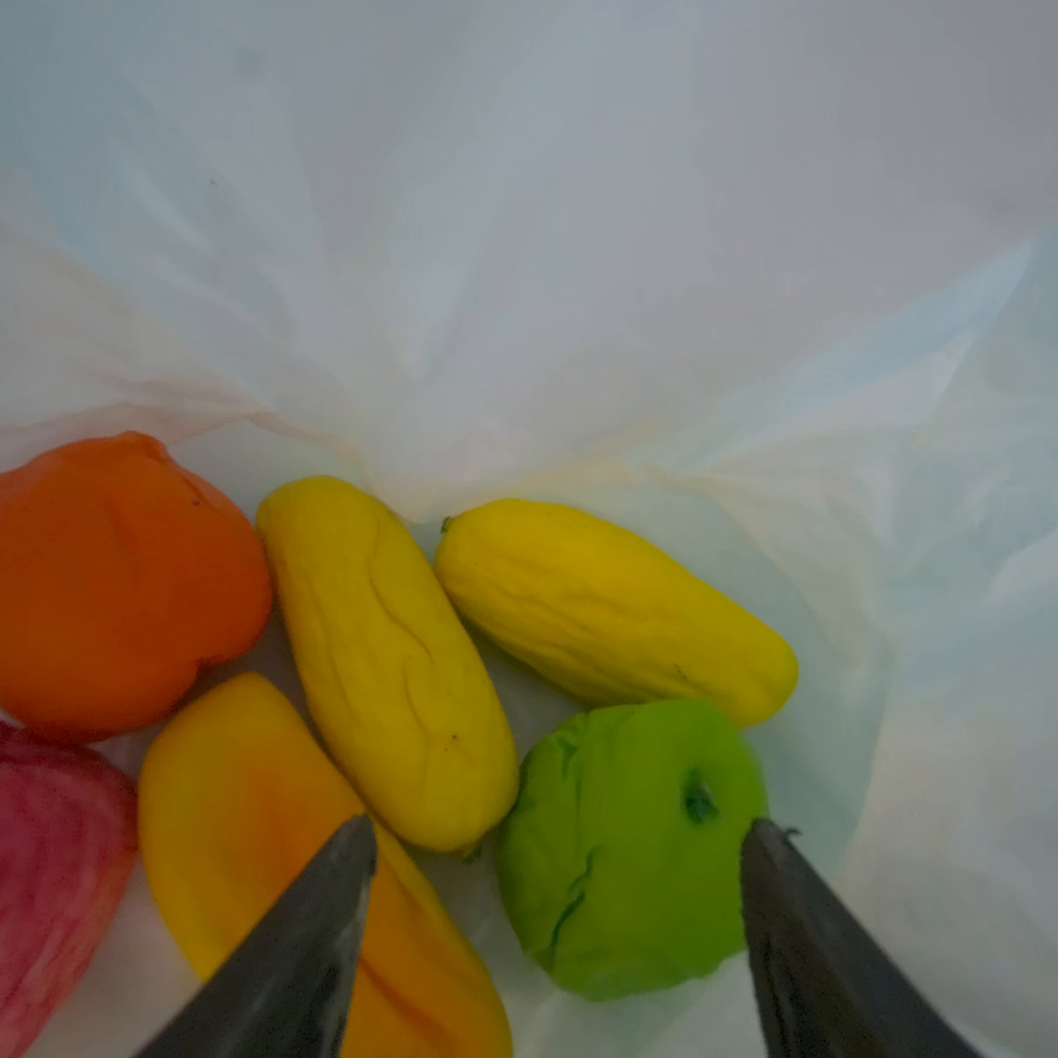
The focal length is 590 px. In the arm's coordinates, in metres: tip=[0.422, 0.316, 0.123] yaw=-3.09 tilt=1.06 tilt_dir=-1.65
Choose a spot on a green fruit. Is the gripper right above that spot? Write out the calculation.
Green fruit: pixel (623, 880)
Spot straight below the gripper: (471, 884)
Offset right in the image ≈ 0.028 m
Offset up in the image ≈ -0.002 m
Image right, in the arm's axes = (cos(yaw), sin(yaw)) = (cos(-3.09), sin(-3.09)) = (-0.999, -0.052)
Image up, in the arm's axes = (-sin(yaw), cos(yaw)) = (0.052, -0.999)
Move = offset right * image right + offset up * image up = 0.028 * (-0.999, -0.052) + (-0.002) * (0.052, -0.999) = (-0.028, 0.001) m
New position = tip + move = (0.422, 0.316) + (-0.028, 0.001) = (0.394, 0.317) m
Length of the move = sqrt((-0.028)^2 + 0.001^2) = 0.028 m
Lined up (within 0.02 m)? 0.028 >= 0.02, so no
